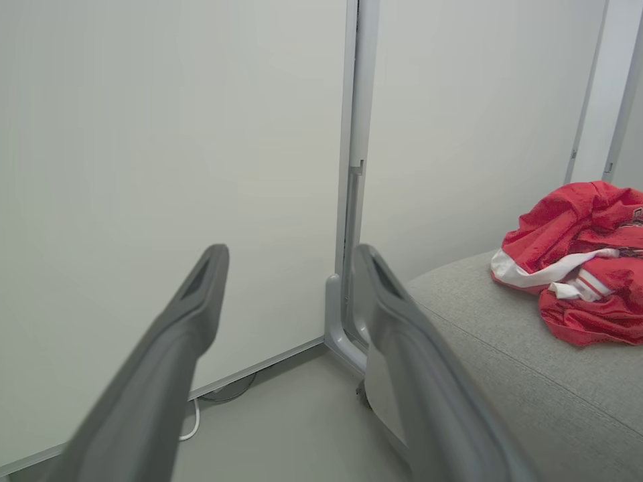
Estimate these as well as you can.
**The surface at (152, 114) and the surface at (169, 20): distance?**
Approximately 5.3 in.

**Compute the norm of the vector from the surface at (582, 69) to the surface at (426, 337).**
Roughly 60.9 in in a straight line.

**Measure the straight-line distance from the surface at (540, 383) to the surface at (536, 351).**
Estimated: 1.4 in.

